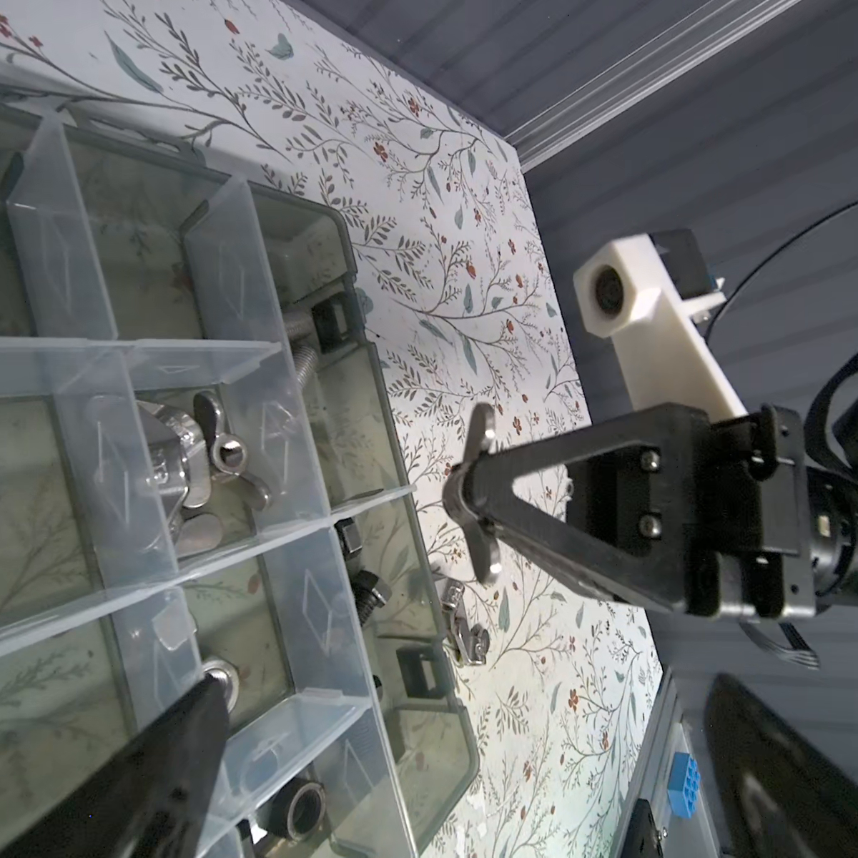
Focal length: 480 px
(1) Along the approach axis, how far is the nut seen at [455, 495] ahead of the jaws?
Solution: Around 0.080 m forward.
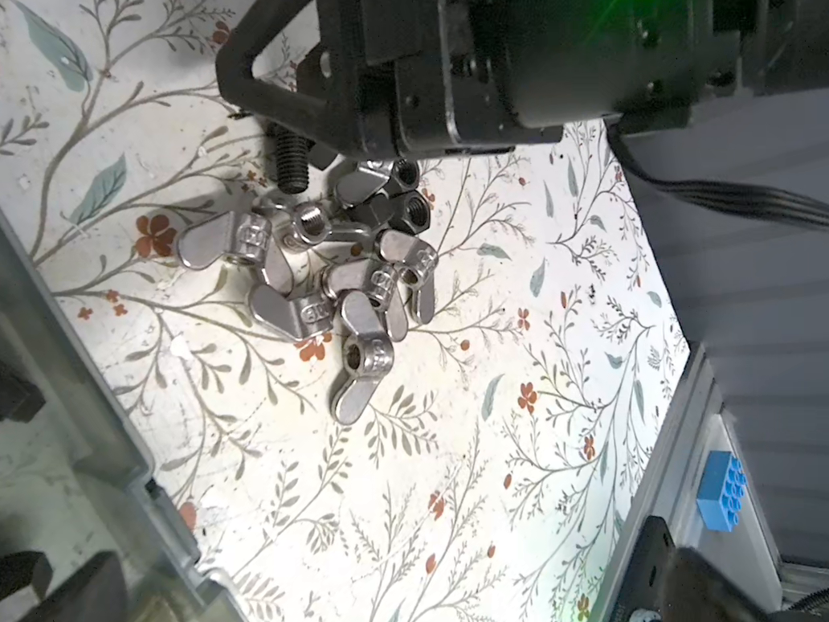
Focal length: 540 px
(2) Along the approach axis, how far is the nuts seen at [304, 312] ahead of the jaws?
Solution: Around 0.126 m forward.
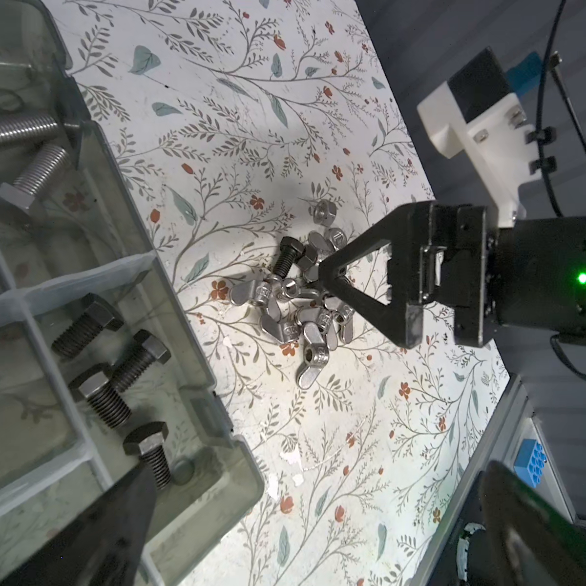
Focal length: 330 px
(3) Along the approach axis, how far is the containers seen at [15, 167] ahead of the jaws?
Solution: Around 0.148 m forward.
